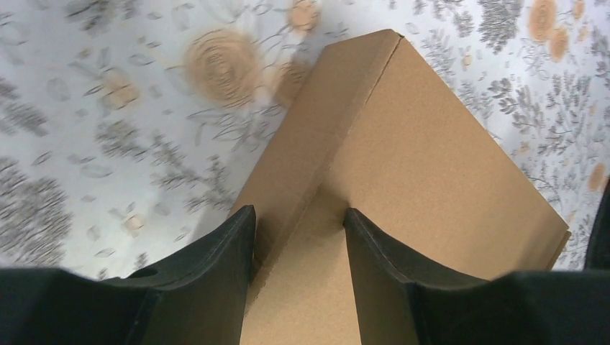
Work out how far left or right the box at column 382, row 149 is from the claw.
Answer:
3.8 cm right
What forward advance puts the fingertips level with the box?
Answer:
2.2 cm
